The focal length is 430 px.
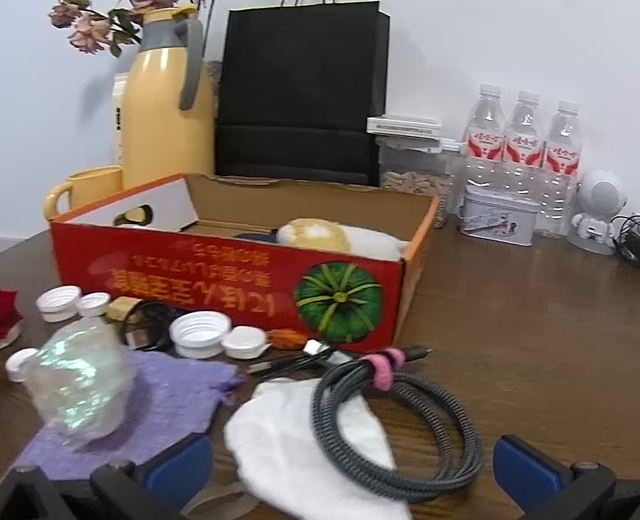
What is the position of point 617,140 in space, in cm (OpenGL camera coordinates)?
(48.2, 22.4, -57.7)

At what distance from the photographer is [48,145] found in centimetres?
93.6

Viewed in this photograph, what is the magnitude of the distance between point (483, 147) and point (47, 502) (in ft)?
2.186

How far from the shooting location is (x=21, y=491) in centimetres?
6.4

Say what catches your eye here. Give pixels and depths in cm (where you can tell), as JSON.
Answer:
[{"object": "purple cloth", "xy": [162, 410], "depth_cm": 21.7}, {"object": "red cardboard box", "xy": [237, 282], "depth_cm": 29.7}, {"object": "coiled grey cable", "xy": [400, 428]}, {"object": "yellow-white plush toy", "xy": [336, 236], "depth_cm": 35.2}, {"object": "tin", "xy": [496, 219], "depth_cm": 56.0}, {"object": "white cloth", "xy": [319, 473], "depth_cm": 16.7}]

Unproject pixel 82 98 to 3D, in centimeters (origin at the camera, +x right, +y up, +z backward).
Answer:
(-56.1, 40.3, -86.3)

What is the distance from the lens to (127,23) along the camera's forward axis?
0.638 metres

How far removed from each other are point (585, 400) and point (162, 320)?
11.85 inches

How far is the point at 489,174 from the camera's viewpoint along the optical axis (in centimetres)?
62.3

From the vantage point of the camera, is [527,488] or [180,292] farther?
[180,292]

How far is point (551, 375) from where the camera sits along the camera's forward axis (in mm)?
268

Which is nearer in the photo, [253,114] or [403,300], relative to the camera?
[403,300]

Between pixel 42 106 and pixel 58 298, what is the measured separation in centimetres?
88.7

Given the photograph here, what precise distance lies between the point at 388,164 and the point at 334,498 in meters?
0.509

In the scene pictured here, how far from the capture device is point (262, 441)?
180mm

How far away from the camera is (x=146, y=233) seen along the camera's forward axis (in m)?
0.309

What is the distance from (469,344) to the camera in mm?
305

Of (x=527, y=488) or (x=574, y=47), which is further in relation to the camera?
(x=574, y=47)
